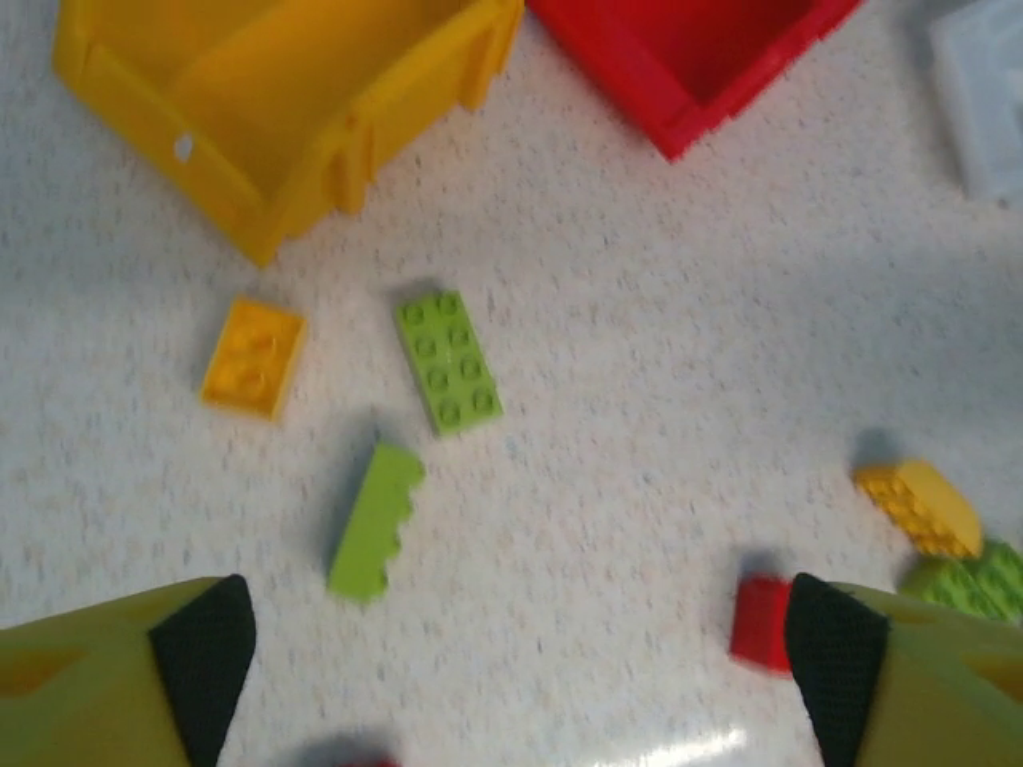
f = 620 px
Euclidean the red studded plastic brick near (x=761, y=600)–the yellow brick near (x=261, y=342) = 26.2 centimeters
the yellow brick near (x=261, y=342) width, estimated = 3.2 centimeters
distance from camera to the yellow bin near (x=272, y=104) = 30.2 centimeters
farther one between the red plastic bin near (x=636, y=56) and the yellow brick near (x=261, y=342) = the red plastic bin
